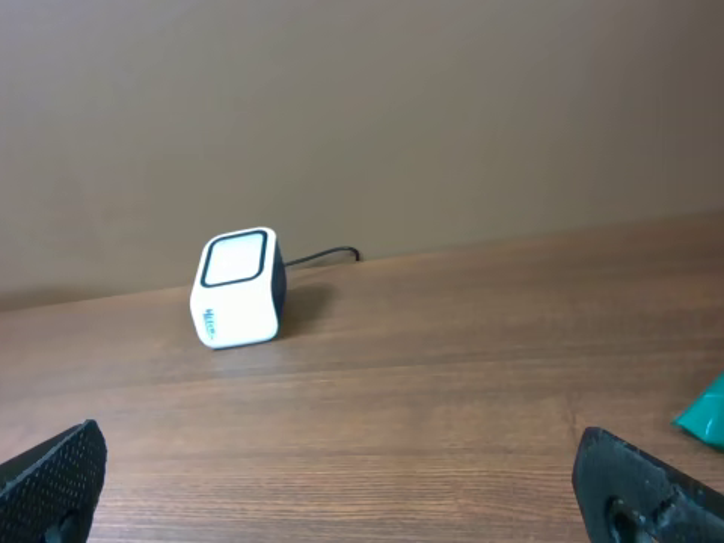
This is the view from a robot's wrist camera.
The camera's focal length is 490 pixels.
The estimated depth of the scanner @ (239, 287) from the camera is 19.9in.
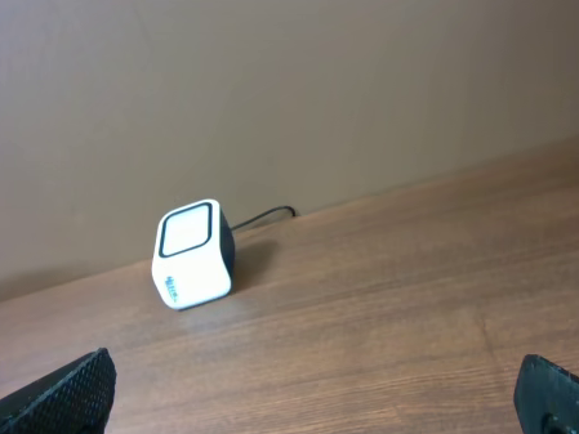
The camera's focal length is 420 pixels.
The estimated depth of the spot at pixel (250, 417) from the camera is 13.2in.
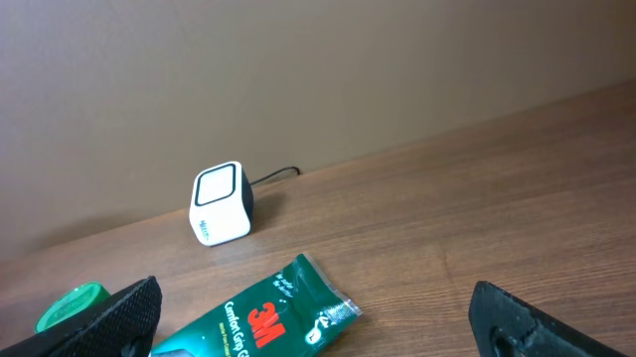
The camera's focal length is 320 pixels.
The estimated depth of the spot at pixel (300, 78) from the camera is 22.4in.
